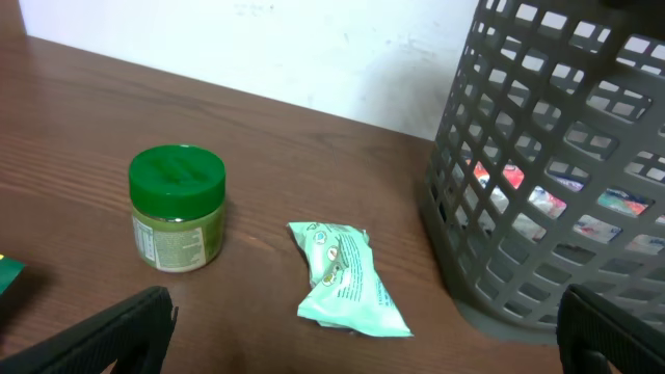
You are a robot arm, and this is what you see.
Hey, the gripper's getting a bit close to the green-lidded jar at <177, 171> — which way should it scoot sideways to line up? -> left
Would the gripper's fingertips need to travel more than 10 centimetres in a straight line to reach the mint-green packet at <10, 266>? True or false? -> true
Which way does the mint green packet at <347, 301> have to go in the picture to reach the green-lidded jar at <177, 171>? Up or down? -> up
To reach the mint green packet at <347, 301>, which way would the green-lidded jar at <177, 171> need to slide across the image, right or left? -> right
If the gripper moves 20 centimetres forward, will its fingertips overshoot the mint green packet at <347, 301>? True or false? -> true
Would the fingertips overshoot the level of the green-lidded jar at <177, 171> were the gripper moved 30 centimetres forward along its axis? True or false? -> true
